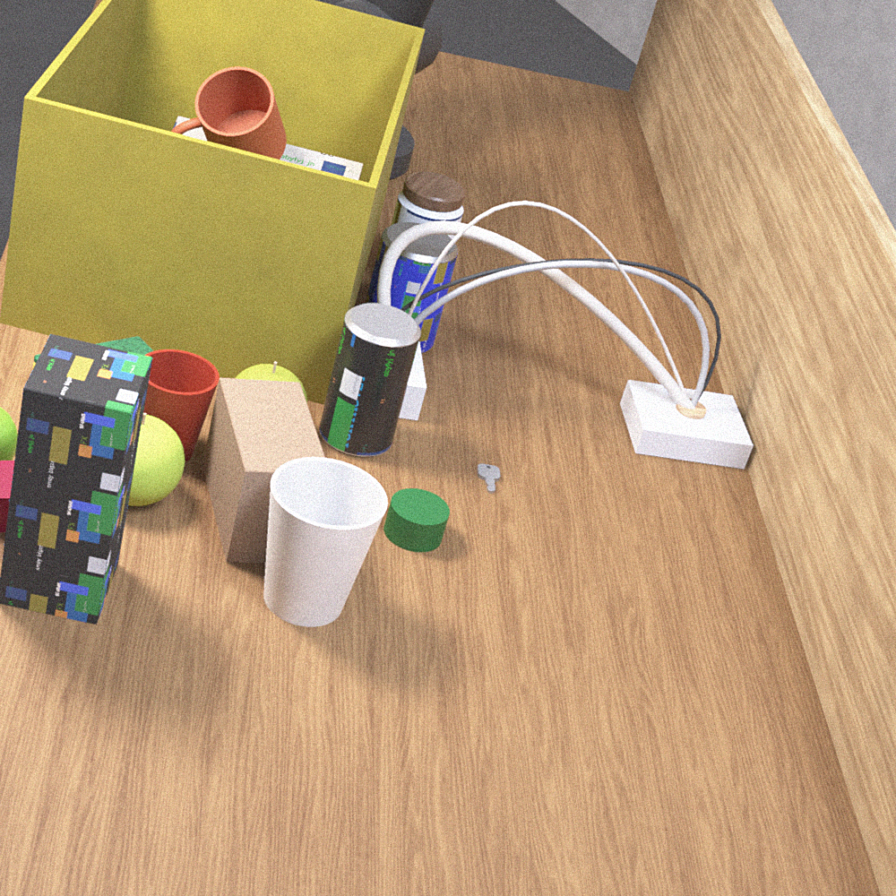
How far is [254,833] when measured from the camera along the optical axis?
1.15m

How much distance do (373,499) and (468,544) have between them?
0.540 ft

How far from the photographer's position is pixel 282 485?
1318 mm

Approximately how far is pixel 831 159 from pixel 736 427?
0.866 feet

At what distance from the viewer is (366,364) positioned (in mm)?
1477

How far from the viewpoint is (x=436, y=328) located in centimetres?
169.9

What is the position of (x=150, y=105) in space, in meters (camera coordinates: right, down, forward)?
(-0.317, -0.365, 1.873)

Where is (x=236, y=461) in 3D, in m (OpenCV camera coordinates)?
(-0.162, 0.011, 1.350)

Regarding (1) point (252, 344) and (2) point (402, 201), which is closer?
(1) point (252, 344)

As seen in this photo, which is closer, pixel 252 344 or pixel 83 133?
pixel 83 133

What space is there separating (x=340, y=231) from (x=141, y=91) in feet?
1.57

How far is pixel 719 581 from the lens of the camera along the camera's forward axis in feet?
4.94

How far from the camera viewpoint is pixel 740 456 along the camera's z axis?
5.436 feet

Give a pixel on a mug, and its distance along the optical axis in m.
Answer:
[238, 112], 1.799 m

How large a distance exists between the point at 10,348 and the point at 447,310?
0.46 meters

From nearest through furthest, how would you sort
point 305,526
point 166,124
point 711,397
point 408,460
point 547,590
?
point 305,526 < point 547,590 < point 408,460 < point 711,397 < point 166,124

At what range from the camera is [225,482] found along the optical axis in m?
1.39

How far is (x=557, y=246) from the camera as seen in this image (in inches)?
77.59

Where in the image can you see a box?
(252, 457)
